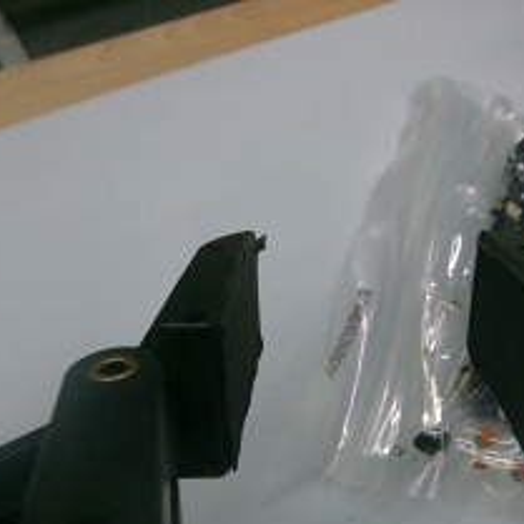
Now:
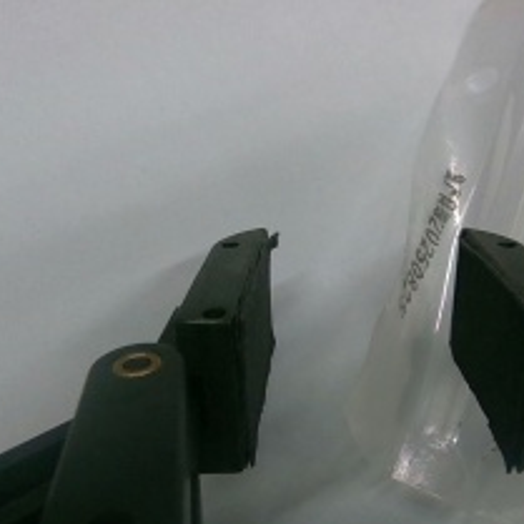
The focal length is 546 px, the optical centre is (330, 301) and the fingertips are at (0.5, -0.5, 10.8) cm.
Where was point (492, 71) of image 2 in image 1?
[386, 223]
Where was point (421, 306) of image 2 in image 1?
[346, 373]
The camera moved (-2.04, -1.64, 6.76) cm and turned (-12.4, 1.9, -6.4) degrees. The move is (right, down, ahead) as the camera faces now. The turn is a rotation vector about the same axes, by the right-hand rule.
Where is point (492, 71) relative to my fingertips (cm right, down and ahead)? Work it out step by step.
Match in image 1: (386, 223)
Lens distortion: small
Without the rotation = (386, 223) rotated by (12.4, -1.9, 6.4) degrees = (386, 104)
Disparity in x = 386 - 492 = -106 px
Pixels from centre = 386 - 330 = 56 px
Depth = (focal length * move right - pixels from centre * move ahead) / disparity = (546 * (-2.04) - 56 * 6.76) / (-106) = (-1113.84 - 378.56) / (-106) = -1492.4 / (-106) = 14.1 cm
Right of the camera = (x - centre x) * depth / focal length = (492 - 330) * 14.1 / 546 = 4.2 cm
Down from the camera = (y - centre y) * depth / focal length = (71 - 301) * 14.1 / 546 = -5.9 cm
From the fingertips = (right, down, depth) - fingertips = (4.2, -5.9, 14.1) - (0.5, -0.5, 10.8) = (3.7, -5.4, 3.3) cm
If I closed now, would that point be between the fingertips? no
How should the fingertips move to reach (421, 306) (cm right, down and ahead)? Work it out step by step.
Match in image 1: (346, 373)
Lens distortion: small
Without the rotation = (346, 373) rotated by (12.4, -1.9, 6.4) degrees = (326, 255)
Disparity in x = 326 - 421 = -95 px
Pixels from centre = 326 - 330 = -4 px
Depth = (focal length * move right - pixels from centre * move ahead) / disparity = (546 * (-2.04) - (-4) * 6.76) / (-95) = (-1113.84 - (-27.04)) / (-95) = -1086.8 / (-95) = 11.4 cm
Right of the camera = (x - centre x) * depth / focal length = (421 - 330) * 11.4 / 546 = 1.9 cm
Down from the camera = (y - centre y) * depth / focal length = (306 - 301) * 11.4 / 546 = 0.1 cm
From the fingertips = (right, down, depth) - fingertips = (1.9, 0.1, 11.4) - (0.5, -0.5, 10.8) = (1.4, 0.6, 0.6) cm
If I closed now, would that point be between the fingertips? yes
